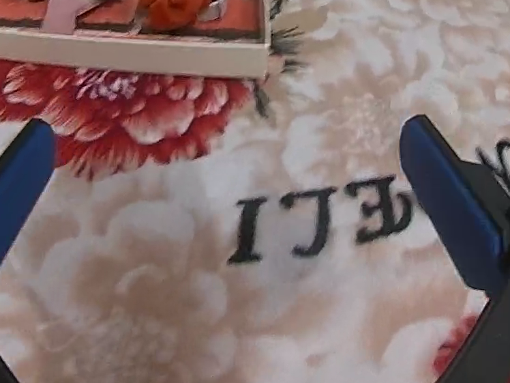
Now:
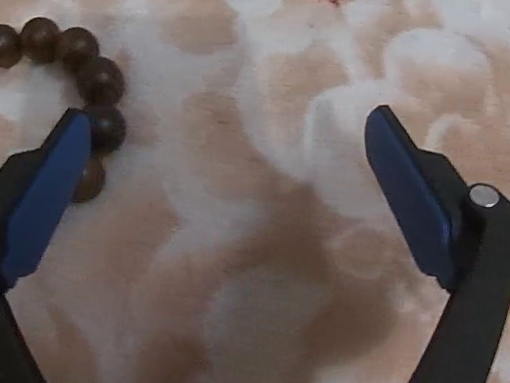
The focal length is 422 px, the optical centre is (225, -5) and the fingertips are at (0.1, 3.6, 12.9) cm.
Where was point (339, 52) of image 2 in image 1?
[78, 217]
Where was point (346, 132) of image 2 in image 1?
[66, 269]
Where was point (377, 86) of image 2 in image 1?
[97, 242]
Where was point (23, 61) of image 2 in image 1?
out of view
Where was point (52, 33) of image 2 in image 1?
out of view
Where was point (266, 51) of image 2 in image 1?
[33, 213]
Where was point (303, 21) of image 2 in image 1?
[62, 193]
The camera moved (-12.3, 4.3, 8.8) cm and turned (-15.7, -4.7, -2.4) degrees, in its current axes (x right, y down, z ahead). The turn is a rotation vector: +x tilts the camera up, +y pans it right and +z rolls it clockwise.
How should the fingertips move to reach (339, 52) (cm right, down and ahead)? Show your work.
Match in image 1: (78, 217)
Lens distortion: too large to triangulate
Depth by eye ≈ 17.2 cm
Right of the camera ≈ 4.8 cm
Down from the camera ≈ 2.4 cm
Offset = (right, down, depth) - fingertips = (4.8, 2.4, 17.2) - (0.1, 3.6, 12.9) = (4.7, -1.2, 4.3) cm
Between the fingers? no
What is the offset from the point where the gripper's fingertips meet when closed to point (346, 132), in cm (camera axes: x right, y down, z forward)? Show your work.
Match in image 1: (66, 269)
Lens distortion: too large to triangulate
Depth by eye ≈ 14.5 cm
Right of the camera ≈ 4.4 cm
Down from the camera ≈ 5.0 cm
Offset = (right, down, depth) - fingertips = (4.4, 5.0, 14.5) - (0.1, 3.6, 12.9) = (4.3, 1.4, 1.6) cm
Between the fingers? maybe
